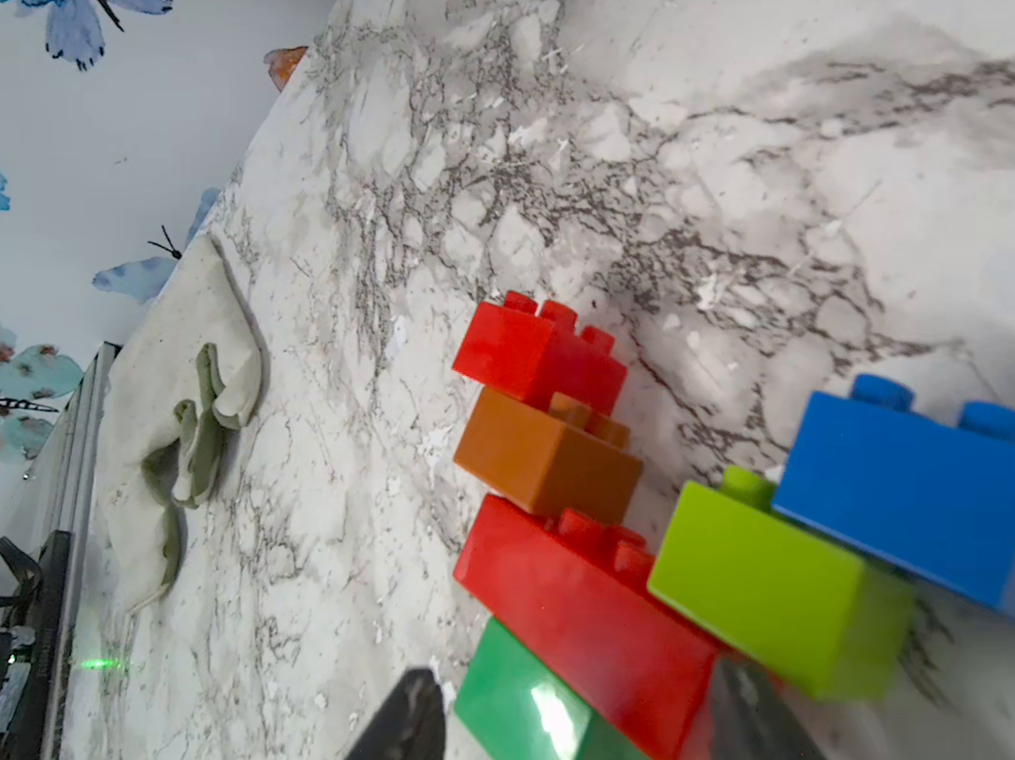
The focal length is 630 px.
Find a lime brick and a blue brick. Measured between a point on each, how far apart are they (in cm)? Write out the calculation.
Lime brick: pixel (766, 583), depth: about 9.2 cm
Blue brick: pixel (941, 498), depth: about 8.2 cm
Gap across the image: about 2.4 cm
Depth gap = 9.2 - 8.2 = 1.0 cm
Distance = sqrt(gap across the image^2 + depth gap^2) = sqrt(2.4^2 + 1.0^2) = 2.6 cm
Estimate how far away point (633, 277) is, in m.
0.181
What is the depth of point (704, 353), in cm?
15.6
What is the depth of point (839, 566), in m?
0.087
